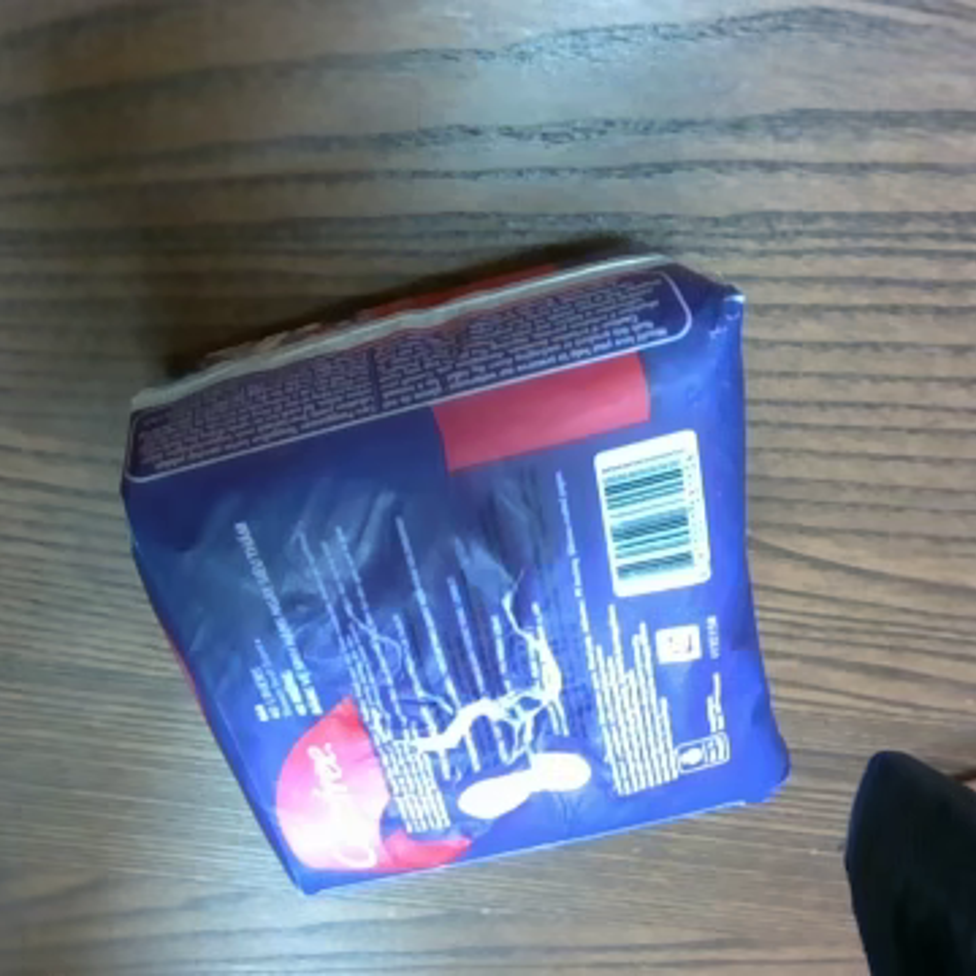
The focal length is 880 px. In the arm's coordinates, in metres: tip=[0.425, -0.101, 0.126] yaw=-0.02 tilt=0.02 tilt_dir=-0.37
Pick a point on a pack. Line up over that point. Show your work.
Pack: at (432, 483)
Where the gripper would land: (358, 494)
Gap right in the image ~ 0.014 m
Gap up in the image ~ 0.003 m
Image right, in the arm's axes = (cos(yaw), sin(yaw)) = (cos(-0.02), sin(-0.02)) = (1.000, -0.020)
Image up, in the arm's axes = (-sin(yaw), cos(yaw)) = (0.020, 1.000)
Move = gap right * image right + gap up * image up = 0.014 * (1.000, -0.020) + 0.003 * (0.020, 1.000) = (0.014, 0.003) m
Target = tip + move = (0.425, -0.101) + (0.014, 0.003) = (0.439, -0.098) m
Distance to move = sqrt(0.014**2 + 0.003**2) = 0.014 m
Lined up before moving (within 0.02 m)? 0.014 < 0.02, so yes
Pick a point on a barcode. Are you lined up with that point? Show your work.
Barcode: at (649, 473)
Where the gripper would land: (358, 494)
Gap right in the image ~ 0.053 m
Gap up in the image ~ 0.005 m
Image right, in the arm's axes = (cos(yaw), sin(yaw)) = (cos(-0.02), sin(-0.02)) = (1.000, -0.020)
Image up, in the arm's axes = (-sin(yaw), cos(yaw)) = (0.020, 1.000)
Move = gap right * image right + gap up * image up = 0.053 * (1.000, -0.020) + 0.005 * (0.020, 1.000) = (0.053, 0.004) m
Target = tip + move = (0.425, -0.101) + (0.053, 0.004) = (0.478, -0.097) m
Distance to move = sqrt(0.053**2 + 0.004**2) = 0.053 m
Lined up (within 0.02 m)? 0.053 >= 0.02, so no
